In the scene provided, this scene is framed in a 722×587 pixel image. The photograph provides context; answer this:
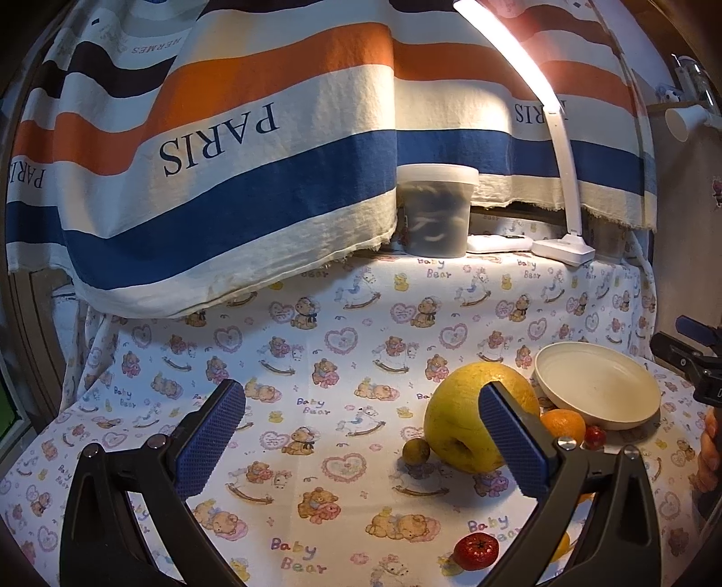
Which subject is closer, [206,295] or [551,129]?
[206,295]

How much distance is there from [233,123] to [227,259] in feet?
0.444

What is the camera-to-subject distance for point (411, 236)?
0.316 meters

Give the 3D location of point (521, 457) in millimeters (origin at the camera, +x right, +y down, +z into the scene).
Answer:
(52, 49, 67)

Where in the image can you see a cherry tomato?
(594, 437)

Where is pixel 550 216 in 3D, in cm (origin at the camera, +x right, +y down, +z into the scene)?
(36.0, -16.1, 41.4)

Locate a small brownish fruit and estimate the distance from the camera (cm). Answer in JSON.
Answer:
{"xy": [416, 450], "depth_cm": 19.0}

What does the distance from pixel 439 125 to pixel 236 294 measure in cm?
33.3

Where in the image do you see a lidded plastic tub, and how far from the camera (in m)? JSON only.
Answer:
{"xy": [436, 210], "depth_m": 0.288}

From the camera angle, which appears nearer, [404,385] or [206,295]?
[206,295]

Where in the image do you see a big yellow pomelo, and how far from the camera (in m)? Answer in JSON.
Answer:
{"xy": [469, 420], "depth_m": 0.158}

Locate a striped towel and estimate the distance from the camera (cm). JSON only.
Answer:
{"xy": [226, 158], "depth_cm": 21.3}

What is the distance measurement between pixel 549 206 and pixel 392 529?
0.474m

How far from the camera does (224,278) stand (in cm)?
23.0

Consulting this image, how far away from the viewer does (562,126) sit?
0.237m

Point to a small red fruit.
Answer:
(476, 550)

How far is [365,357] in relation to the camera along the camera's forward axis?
311 mm

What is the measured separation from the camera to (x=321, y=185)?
0.232 meters

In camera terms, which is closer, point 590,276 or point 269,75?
point 269,75

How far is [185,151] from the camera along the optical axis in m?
0.194

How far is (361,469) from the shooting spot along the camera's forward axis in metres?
0.194

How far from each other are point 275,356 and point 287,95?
0.279m

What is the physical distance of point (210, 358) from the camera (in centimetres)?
29.0
